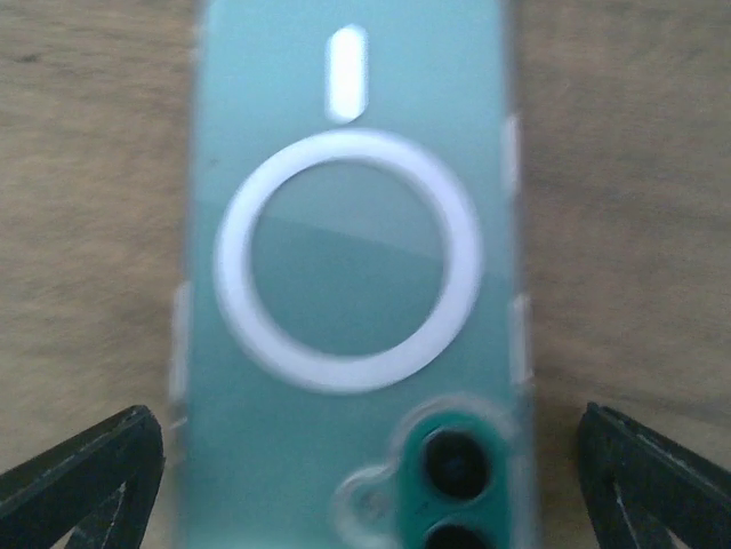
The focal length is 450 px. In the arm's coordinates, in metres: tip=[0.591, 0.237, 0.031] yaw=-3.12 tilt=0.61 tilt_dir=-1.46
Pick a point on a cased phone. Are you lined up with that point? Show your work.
Cased phone: at (354, 388)
Where the gripper would land if lowered straight down: (370, 435)
Gap right in the picture ≈ -0.003 m
Gap up in the picture ≈ 0.010 m
Picture right, in the arm's axes = (cos(yaw), sin(yaw)) = (cos(-3.12), sin(-3.12)) = (-1.000, -0.022)
Picture up, in the arm's axes = (-sin(yaw), cos(yaw)) = (0.022, -1.000)
Move = gap right × picture right + gap up × picture up = -0.003 × (-1.000, -0.022) + 0.010 × (0.022, -1.000) = (0.003, -0.010) m
Goal = tip + move = (0.591, 0.237) + (0.003, -0.010) = (0.594, 0.227) m
Length of the move = √(0.003² + (-0.010)²) = 0.010 m
Lined up (within 0.02 m)? 0.010 < 0.02, so yes
